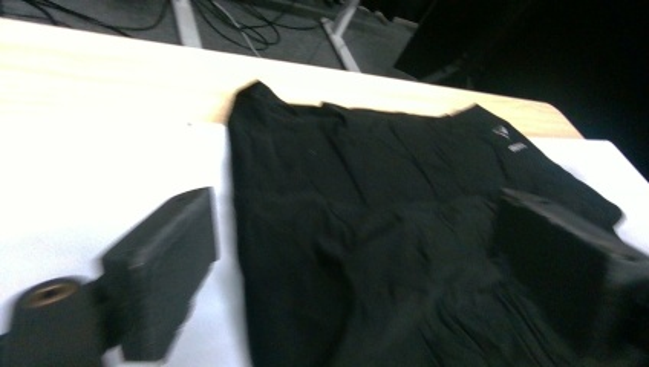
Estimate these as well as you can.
Say whether point column 479, row 266 is located less than 50 cm from the camera that shot this.
=> Yes
What depth would a depth sensor at the camera report for point column 424, row 323?
=> 17.3 cm
How much more distant than point column 417, row 305 is point column 467, row 100?
=> 23.9 cm
